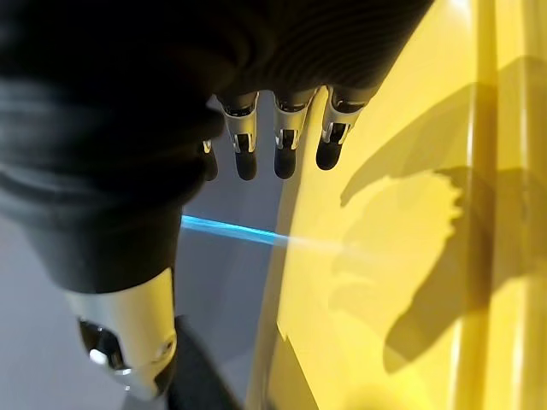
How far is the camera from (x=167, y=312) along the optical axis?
84 millimetres

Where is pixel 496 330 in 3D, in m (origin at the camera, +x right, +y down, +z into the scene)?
(0.065, 0.033, 0.073)

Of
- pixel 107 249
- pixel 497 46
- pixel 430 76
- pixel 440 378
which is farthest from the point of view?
pixel 430 76

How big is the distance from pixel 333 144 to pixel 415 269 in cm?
6.4

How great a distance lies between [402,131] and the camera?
178 millimetres

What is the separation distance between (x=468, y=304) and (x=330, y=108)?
3.16 inches

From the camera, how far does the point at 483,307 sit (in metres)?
0.077

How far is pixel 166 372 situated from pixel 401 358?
0.091m

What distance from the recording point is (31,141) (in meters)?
0.044

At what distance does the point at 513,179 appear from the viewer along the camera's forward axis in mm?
72

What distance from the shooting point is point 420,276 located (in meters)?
0.103

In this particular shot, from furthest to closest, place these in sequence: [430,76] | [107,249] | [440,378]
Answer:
[430,76] → [440,378] → [107,249]

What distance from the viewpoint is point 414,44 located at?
176 millimetres

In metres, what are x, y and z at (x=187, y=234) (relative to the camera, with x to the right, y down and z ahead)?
(-0.249, 0.059, 0.805)

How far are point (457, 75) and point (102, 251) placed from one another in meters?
0.176

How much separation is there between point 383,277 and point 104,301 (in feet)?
0.381

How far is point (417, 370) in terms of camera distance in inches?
3.70

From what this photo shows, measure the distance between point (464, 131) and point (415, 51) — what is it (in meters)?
0.087

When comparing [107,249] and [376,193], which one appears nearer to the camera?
[107,249]

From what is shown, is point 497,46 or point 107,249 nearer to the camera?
point 107,249

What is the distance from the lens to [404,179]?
0.550ft

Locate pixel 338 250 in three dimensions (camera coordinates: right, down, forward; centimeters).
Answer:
(6.9, 3.4, 24.9)

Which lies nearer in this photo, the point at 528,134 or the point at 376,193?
the point at 528,134
